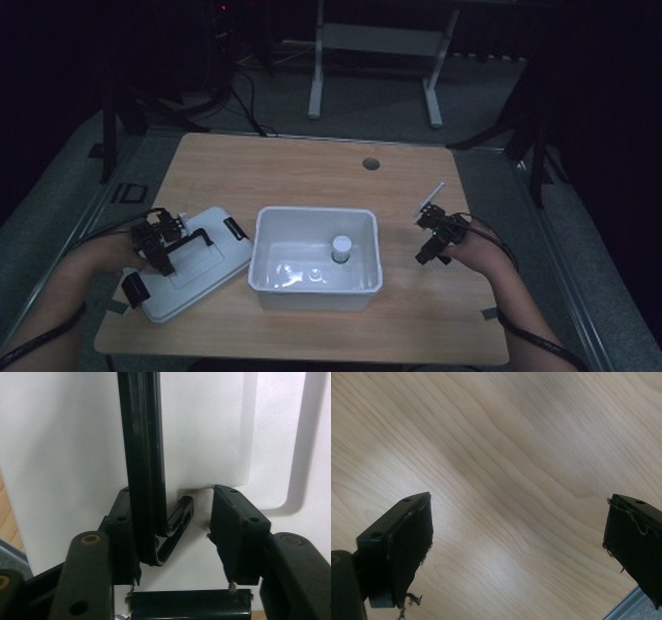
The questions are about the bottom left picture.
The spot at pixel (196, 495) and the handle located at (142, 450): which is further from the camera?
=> The spot at pixel (196, 495) sits farther back.
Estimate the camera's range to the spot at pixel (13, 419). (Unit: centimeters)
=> 9.6 centimeters.
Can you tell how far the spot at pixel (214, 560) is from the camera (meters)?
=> Estimated at 0.124 meters.
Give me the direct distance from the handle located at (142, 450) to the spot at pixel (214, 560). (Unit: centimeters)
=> Looks like 8.8 centimeters.
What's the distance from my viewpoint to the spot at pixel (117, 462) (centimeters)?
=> 10.6 centimeters, roughly.
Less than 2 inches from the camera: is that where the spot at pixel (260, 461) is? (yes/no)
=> No
